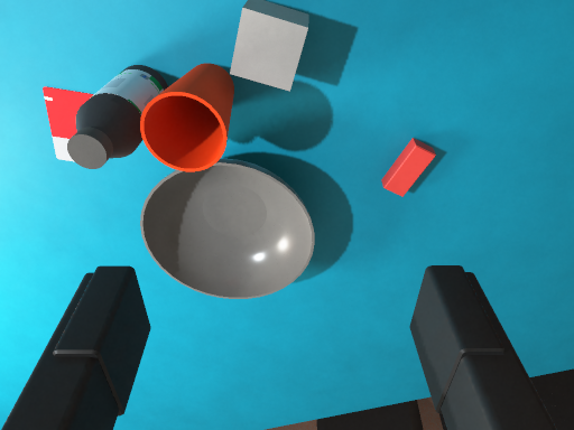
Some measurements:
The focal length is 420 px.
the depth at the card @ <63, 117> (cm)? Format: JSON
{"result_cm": 45.1}
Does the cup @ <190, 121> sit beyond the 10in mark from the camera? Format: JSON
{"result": true}
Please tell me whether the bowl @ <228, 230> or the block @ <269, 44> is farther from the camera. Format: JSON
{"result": "bowl"}
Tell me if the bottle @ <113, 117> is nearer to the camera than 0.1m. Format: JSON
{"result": false}
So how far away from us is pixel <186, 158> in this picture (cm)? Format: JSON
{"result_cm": 36.6}
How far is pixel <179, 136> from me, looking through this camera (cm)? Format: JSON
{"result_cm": 38.4}
